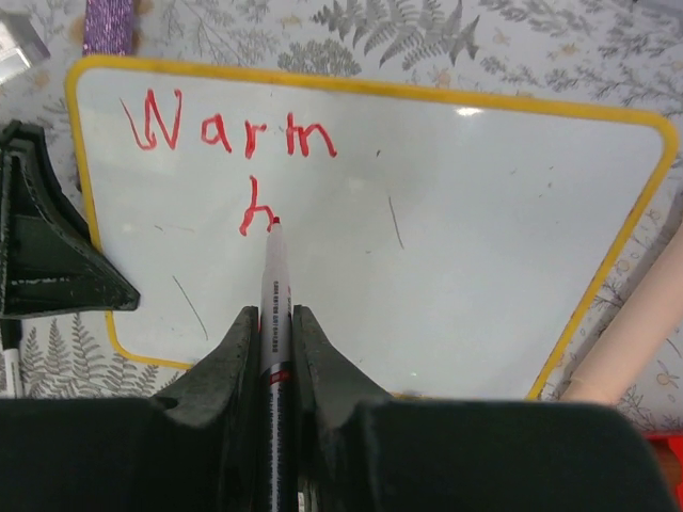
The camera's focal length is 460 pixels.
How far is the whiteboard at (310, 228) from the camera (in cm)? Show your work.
Physical size ~ 30.0 cm
Opposite edges: (86, 205), (612, 261)
Size in the image = sqrt((612 - 86)**2 + (261 - 205)**2) = 529 px
Distance from the camera = focal length * physical size / size in the image = 460 * 30.0 / 529 = 26.1 cm
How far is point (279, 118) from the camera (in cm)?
23.1
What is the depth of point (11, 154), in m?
0.23
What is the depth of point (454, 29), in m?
0.43
